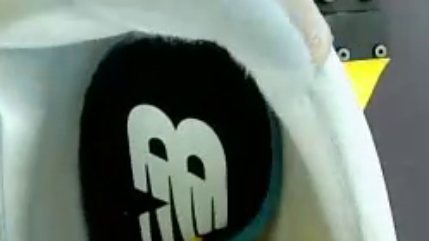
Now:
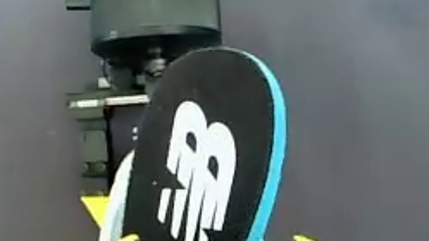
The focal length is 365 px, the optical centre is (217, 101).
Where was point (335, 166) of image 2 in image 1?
out of view
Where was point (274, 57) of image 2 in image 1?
out of view
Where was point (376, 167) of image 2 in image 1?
out of view
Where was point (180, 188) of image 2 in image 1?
moved
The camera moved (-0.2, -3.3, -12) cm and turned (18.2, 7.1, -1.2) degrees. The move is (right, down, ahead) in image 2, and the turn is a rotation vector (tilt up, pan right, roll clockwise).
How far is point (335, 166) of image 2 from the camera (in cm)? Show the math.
Match in image 1: out of view, so can't triangulate
Depth by eye ≈ 27.9 cm
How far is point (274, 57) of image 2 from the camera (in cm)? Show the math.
Match in image 1: out of view, so can't triangulate
Depth by eye ≈ 32.1 cm
